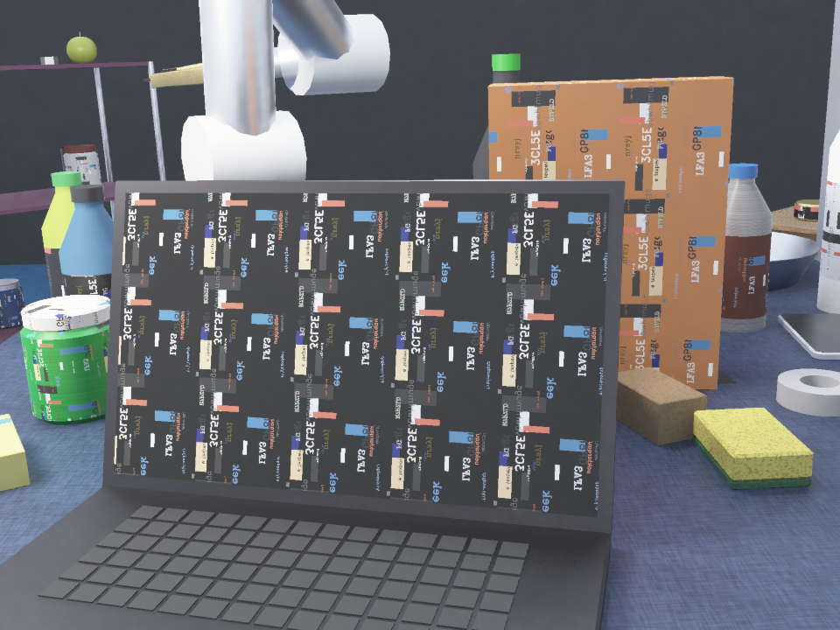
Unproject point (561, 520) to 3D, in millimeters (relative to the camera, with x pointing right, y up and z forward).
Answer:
(88, -128, 577)

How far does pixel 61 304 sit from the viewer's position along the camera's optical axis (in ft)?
2.69

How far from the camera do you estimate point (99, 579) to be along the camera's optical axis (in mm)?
536

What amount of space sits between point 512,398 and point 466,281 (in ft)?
0.26

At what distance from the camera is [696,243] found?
0.80m

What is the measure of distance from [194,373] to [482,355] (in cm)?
20.5

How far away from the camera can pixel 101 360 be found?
0.81 metres

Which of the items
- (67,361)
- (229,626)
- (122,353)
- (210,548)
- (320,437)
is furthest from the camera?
(67,361)

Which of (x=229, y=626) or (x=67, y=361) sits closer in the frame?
(x=229, y=626)

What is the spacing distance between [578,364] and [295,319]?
0.19 meters

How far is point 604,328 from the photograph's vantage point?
1.877ft

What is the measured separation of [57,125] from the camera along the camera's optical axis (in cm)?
442.0

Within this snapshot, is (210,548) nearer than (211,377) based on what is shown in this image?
Yes

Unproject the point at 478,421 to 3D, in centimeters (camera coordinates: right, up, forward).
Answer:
(3.7, -6.8, 59.1)

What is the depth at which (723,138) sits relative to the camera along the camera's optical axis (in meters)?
0.78

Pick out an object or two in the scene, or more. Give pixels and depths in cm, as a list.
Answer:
- laptop (347,412): 61.4 cm
- box (657,405): 71.5 cm

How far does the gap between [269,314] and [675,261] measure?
1.233ft

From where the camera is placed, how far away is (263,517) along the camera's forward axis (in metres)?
0.60
